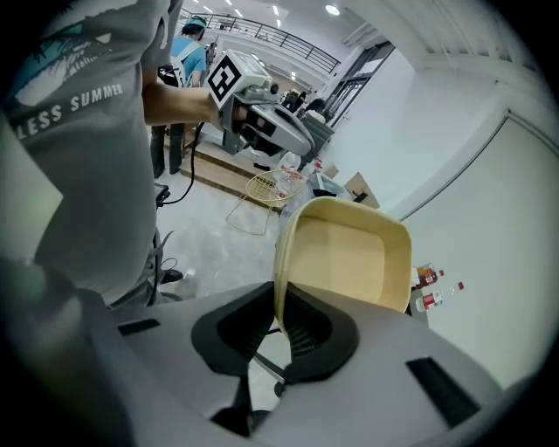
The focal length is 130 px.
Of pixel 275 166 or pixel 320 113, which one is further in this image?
pixel 320 113

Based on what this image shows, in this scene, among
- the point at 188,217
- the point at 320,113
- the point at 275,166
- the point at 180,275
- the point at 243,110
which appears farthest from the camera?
the point at 320,113

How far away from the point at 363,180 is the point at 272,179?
1.15 meters

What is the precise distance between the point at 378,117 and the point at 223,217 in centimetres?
238.2

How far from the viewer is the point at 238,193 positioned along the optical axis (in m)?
1.59

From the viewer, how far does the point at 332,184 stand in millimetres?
1305

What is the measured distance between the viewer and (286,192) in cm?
154.4

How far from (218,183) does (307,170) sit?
3.887 ft

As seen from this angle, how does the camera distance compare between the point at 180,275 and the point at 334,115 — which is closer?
the point at 180,275

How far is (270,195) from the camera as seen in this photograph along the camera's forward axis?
167.9 centimetres

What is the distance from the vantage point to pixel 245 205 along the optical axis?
5.324 ft

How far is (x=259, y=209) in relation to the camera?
1700 mm

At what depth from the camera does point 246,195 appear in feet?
5.33

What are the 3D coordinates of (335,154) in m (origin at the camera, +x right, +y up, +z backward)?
(0.948, 1.157, -2.007)

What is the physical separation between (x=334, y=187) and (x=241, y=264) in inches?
48.59

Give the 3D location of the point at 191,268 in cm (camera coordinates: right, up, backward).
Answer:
(-76.0, -39.2, -98.4)

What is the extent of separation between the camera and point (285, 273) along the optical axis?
9.4 centimetres
